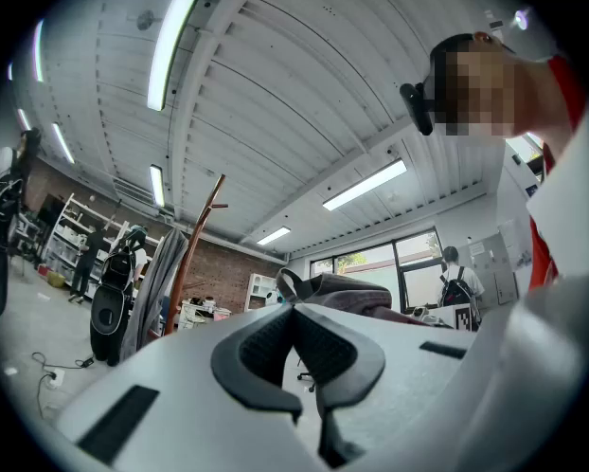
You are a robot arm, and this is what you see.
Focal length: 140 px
The surface at (169, 184) appears at a camera distance of 2.33 m.
The surface at (347, 208) appears at a camera distance of 2.65 m.
The surface at (398, 302) appears at a camera distance of 2.38 m.
